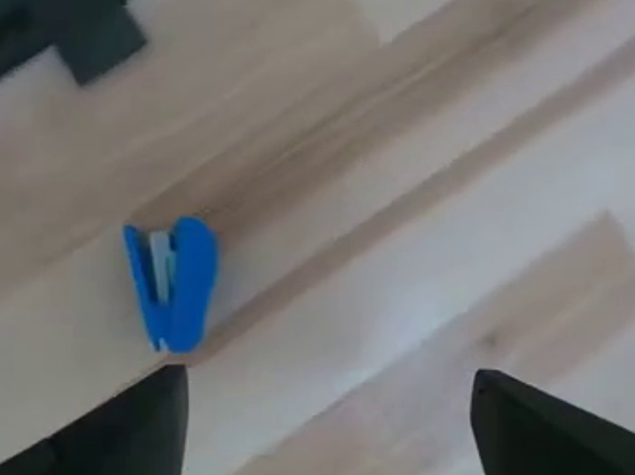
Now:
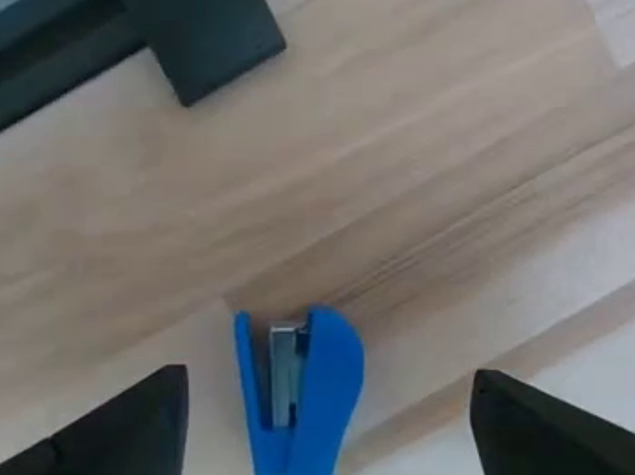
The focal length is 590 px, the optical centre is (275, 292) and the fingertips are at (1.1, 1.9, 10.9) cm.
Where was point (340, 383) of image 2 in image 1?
[203, 265]
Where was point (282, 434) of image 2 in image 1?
[164, 305]
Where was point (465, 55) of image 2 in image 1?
[274, 41]
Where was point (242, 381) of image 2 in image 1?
[134, 274]
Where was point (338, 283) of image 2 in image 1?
[205, 201]
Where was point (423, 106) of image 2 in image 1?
[249, 77]
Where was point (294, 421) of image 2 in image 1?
[172, 295]
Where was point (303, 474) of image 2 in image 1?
[182, 331]
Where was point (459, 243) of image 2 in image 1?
[288, 168]
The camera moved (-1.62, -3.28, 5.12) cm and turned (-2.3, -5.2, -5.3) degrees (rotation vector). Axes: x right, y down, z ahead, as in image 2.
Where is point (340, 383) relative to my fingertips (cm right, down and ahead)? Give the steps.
Same point in image 1: (203, 265)
Lens distortion: small
With the camera's turn undone = (203, 265) rotated by (2.3, 5.2, 5.3) degrees = (261, 237)
Disparity in y = 237 − 383 = -146 px
Pixels from centre = 237 − 292 = -55 px
Depth = (focal length × move down − pixels from centre × move ahead) ÷ disparity = (590 × (-3.28) − (-55) × 5.12) ÷ (-146) = (-1935.2 − (-281.6)) ÷ (-146) = -1653.6 ÷ (-146) = 11.3 cm
Right of the camera = (x − centre x) × depth ÷ focal length = (340 − 275) × 11.3 ÷ 590 = 1.2 cm
Down from the camera = (y − centre y) × depth ÷ focal length = (383 − 292) × 11.3 ÷ 590 = 1.7 cm
Offset = (right, down, depth) − fingertips = (1.2, 1.7, 11.3) − (1.1, 1.9, 10.9) = (0.1, -0.2, 0.4) cm
Is that point where the fingertips would close? yes
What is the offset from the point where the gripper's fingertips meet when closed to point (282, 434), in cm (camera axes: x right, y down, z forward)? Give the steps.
Same point in image 1: (164, 305)
Lens distortion: small
With the camera's turn undone = (164, 305) rotated by (2.3, 5.2, 5.3) degrees = (219, 274)
Disparity in y = 274 − 434 = -160 px
Pixels from centre = 274 − 292 = -18 px
Depth = (focal length × move down − pixels from centre × move ahead) ÷ disparity = (590 × (-3.28) − (-18) × 5.12) ÷ (-160) = (-1935.2 − (-92.16)) ÷ (-160) = -1843.04 ÷ (-160) = 11.5 cm
Right of the camera = (x − centre x) × depth ÷ focal length = (282 − 275) × 11.5 ÷ 590 = 0.1 cm
Down from the camera = (y − centre y) × depth ÷ focal length = (434 − 292) × 11.5 ÷ 590 = 2.8 cm
Offset = (right, down, depth) − fingertips = (0.1, 2.8, 11.5) − (1.1, 1.9, 10.9) = (-1.0, 0.9, 0.6) cm
Is that point where the fingertips would close? maybe
